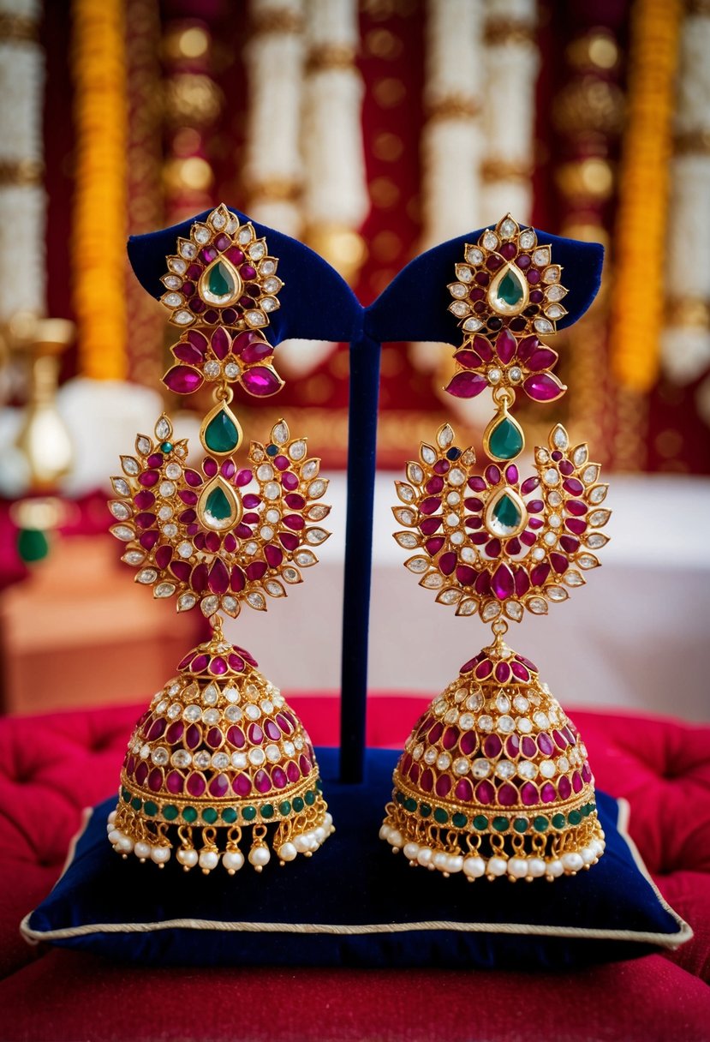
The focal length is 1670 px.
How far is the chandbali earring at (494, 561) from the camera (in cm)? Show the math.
Edge pixels: (506, 217), (494, 880)
True size ≈ 11.4 cm
Size in the image = sqrt((506 - 494)^2 + (880 - 217)^2) = 663 px
Depth = focal length * true size / size in the image = 1670 * 11.4 / 663 = 28.7 cm
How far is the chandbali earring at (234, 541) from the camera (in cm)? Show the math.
Edge pixels: (213, 208), (209, 874)
True size ≈ 11.5 cm
Size in the image = sqrt((213 - 209)^2 + (874 - 208)^2) = 666 px
Depth = focal length * true size / size in the image = 1670 * 11.5 / 666 = 28.8 cm
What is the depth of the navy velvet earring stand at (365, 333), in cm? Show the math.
Edge pixels: (344, 281), (344, 782)
True size ≈ 8.8 cm
Size in the image = 782 - 281 = 501 px
Depth = focal length * true size / size in the image = 1670 * 8.8 / 501 = 29.3 cm
